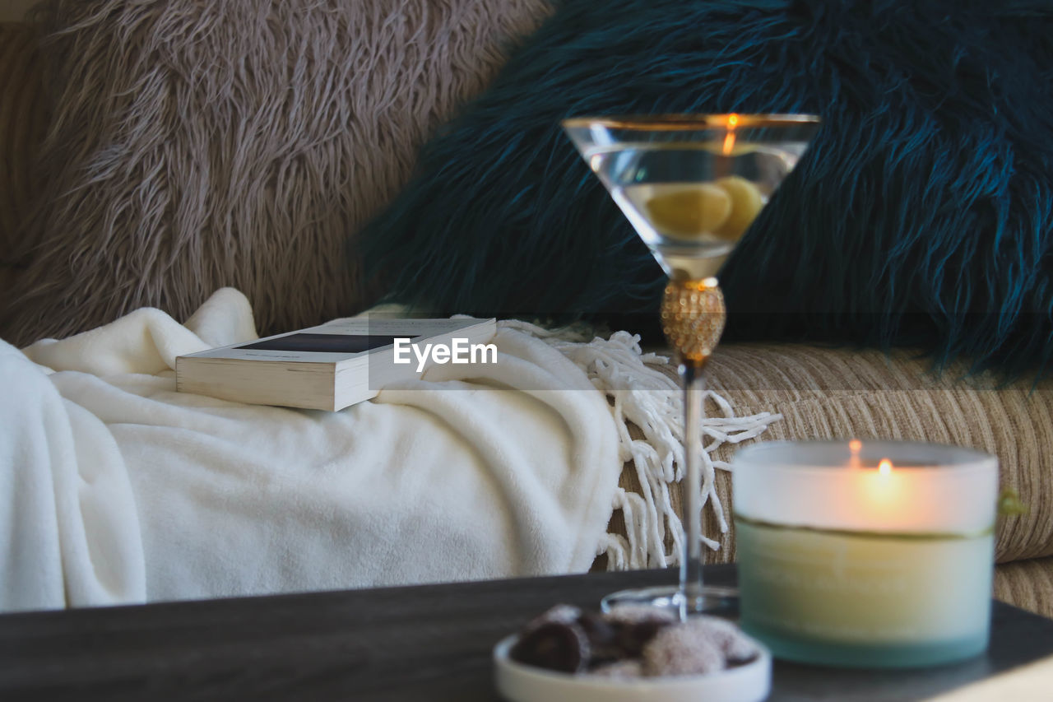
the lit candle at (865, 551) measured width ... 9.1 centimeters
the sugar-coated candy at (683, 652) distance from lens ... 50.6 centimeters
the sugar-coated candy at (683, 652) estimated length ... 2.5 centimeters
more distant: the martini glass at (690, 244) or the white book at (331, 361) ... the white book
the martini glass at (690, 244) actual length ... 19.1 centimeters
